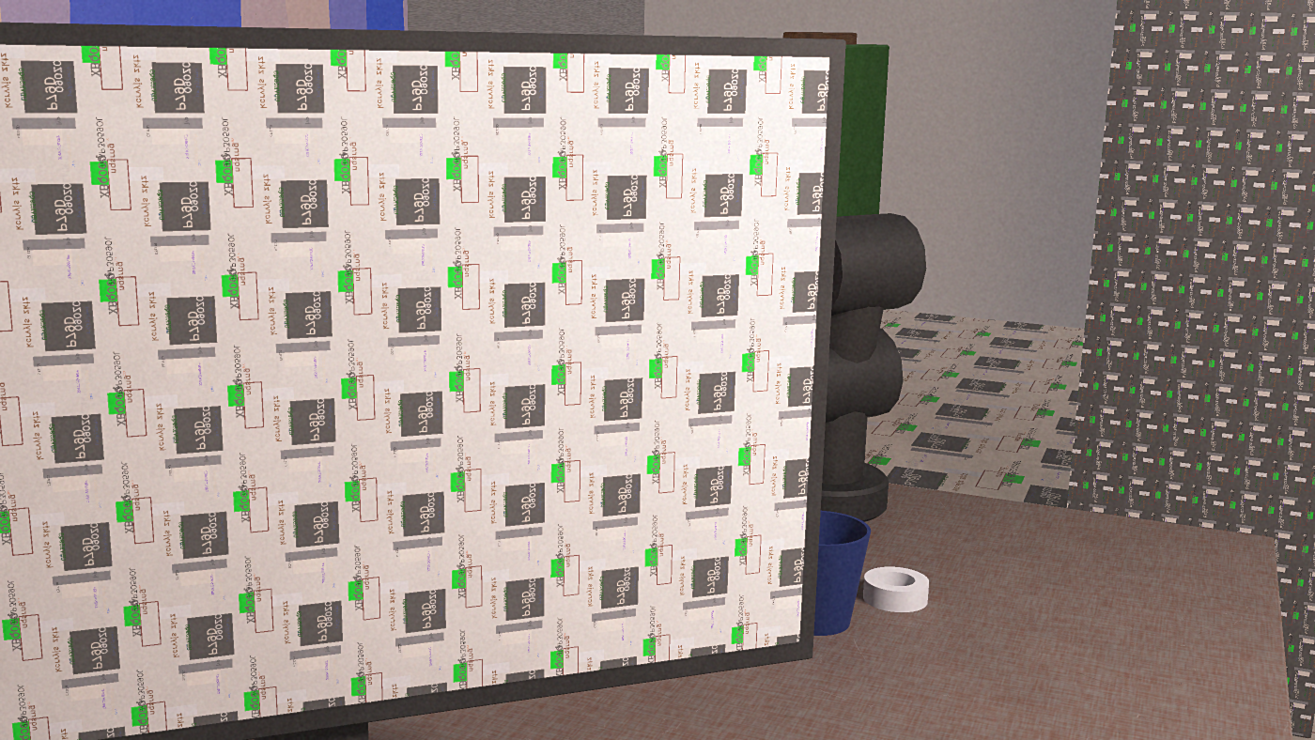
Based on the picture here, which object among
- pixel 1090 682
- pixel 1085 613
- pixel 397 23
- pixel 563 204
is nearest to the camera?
pixel 563 204

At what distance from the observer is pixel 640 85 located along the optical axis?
0.668m

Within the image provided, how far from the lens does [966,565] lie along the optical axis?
1.291m

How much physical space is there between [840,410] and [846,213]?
1.481 meters

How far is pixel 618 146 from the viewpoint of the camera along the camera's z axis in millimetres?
671

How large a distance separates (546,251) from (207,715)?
276mm

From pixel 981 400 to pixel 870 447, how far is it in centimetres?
68.4

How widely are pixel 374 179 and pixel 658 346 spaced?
0.165 meters

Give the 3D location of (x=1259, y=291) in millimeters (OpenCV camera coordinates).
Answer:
(948, -124, 2191)

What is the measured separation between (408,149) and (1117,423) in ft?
6.250

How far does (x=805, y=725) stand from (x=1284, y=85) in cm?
156.7

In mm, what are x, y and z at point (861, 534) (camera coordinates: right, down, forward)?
(170, 137, 1154)

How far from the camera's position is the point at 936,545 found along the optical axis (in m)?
1.342

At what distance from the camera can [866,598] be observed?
3.945ft

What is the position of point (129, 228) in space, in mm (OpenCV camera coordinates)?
(-230, -62, 605)

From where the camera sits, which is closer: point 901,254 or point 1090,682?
point 1090,682

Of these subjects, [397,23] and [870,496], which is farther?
[397,23]

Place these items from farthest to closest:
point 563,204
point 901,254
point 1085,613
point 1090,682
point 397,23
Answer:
1. point 397,23
2. point 901,254
3. point 1085,613
4. point 1090,682
5. point 563,204

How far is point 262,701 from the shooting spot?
67.7 cm

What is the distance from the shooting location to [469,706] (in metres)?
0.716

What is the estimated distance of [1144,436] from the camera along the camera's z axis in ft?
7.561

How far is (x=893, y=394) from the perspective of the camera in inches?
55.15
